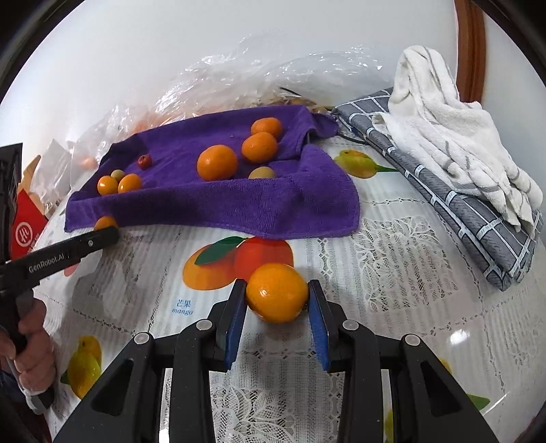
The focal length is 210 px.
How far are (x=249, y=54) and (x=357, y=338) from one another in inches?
15.70

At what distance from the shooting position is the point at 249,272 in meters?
0.142

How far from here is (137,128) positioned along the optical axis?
1.060 feet

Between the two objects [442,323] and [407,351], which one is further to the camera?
[442,323]

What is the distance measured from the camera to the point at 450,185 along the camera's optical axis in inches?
5.57

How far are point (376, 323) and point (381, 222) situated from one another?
85mm

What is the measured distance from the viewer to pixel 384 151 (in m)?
0.207

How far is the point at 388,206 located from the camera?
16.9 centimetres

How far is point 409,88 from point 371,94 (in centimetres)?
7.0

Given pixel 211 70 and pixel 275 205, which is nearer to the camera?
pixel 275 205

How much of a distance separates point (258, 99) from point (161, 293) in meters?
0.310

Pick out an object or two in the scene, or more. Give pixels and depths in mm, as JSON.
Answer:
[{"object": "tablecloth", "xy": [391, 259], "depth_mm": 135}]

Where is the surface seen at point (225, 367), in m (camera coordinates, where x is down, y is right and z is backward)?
(0.050, -0.019, -0.065)

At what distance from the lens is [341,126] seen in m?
0.287

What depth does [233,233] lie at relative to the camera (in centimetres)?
16.7

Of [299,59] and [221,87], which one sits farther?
[221,87]

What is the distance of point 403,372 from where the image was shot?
2.07 inches

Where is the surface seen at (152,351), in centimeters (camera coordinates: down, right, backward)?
(4.6, -4.7, -6.0)
